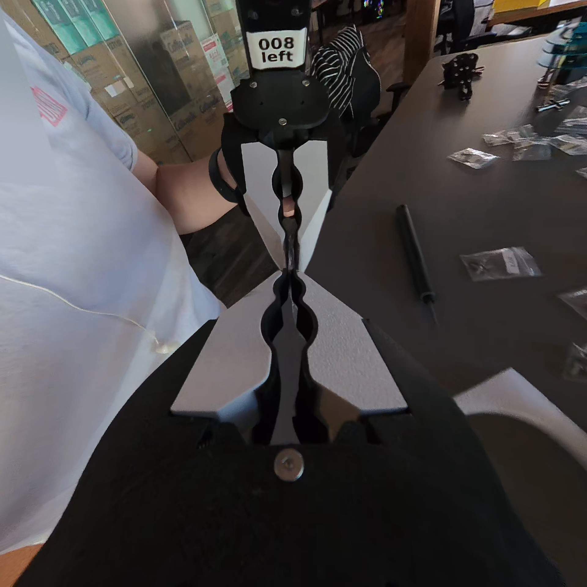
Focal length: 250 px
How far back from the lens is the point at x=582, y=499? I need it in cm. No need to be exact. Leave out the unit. 16
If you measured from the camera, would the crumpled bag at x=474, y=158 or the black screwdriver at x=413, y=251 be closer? black screwdriver
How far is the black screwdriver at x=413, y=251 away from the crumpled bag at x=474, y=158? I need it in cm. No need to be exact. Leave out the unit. 23
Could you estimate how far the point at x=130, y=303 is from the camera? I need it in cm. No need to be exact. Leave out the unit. 23
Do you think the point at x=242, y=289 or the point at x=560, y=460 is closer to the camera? point at x=560, y=460
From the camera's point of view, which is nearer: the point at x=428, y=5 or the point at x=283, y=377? point at x=283, y=377
